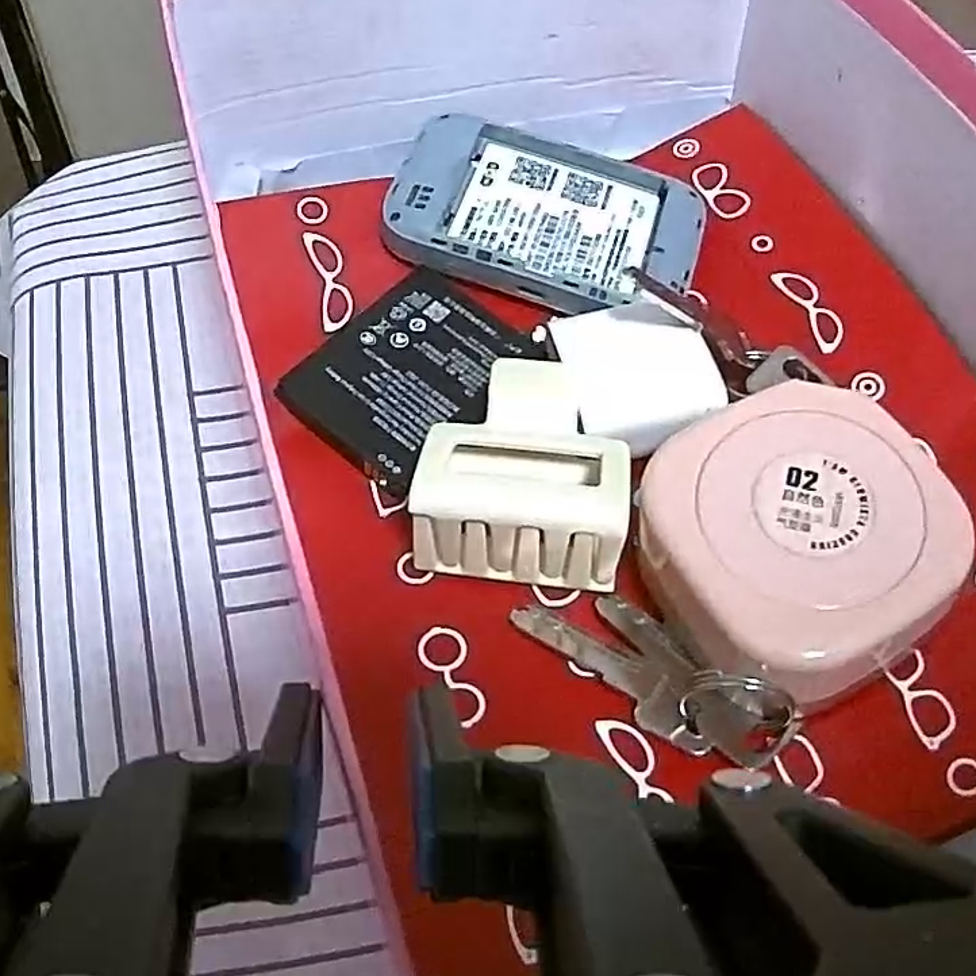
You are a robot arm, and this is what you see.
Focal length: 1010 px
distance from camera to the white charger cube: 25.8 centimeters.
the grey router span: 9.6 centimeters.
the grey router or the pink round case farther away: The grey router.
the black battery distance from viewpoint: 28.5 centimeters.
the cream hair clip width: 5.0 centimeters.
